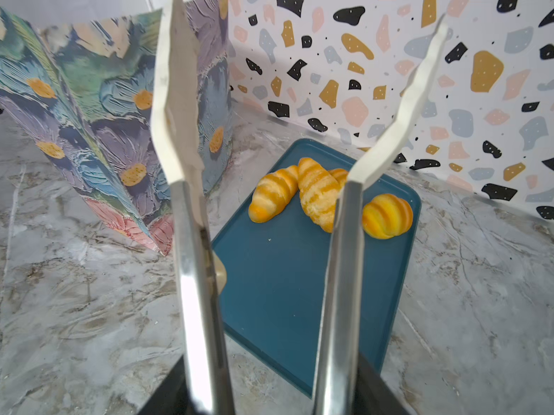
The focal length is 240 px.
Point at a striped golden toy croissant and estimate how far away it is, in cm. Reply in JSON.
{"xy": [276, 188], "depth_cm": 39.0}
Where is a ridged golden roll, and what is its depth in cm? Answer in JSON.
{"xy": [387, 213], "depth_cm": 37.2}
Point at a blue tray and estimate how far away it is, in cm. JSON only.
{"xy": [274, 254], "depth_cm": 36.1}
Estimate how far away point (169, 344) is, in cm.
29.2
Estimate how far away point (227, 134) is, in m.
0.36
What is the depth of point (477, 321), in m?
0.34
